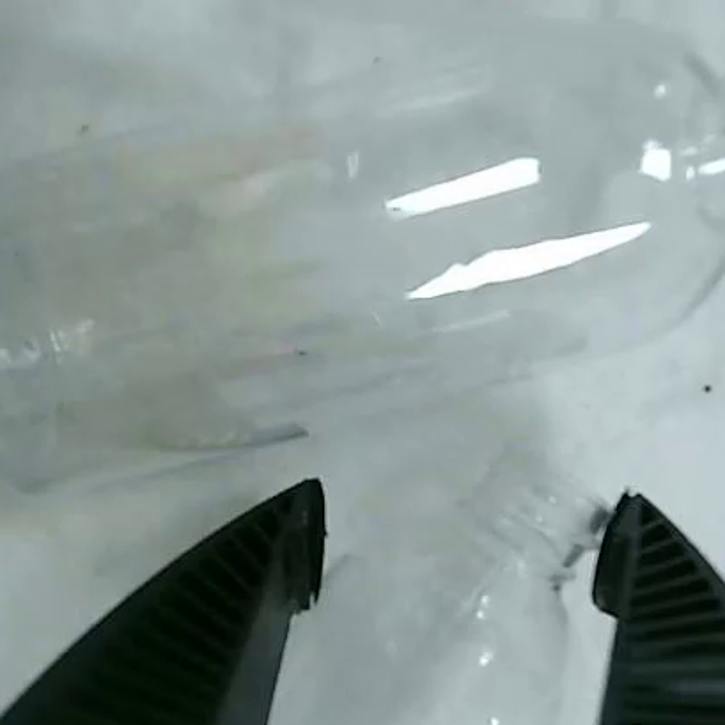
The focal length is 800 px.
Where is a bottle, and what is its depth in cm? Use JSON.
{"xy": [509, 204], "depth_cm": 13.5}
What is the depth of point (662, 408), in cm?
14.2
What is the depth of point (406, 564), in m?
0.14
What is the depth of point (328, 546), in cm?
14.3
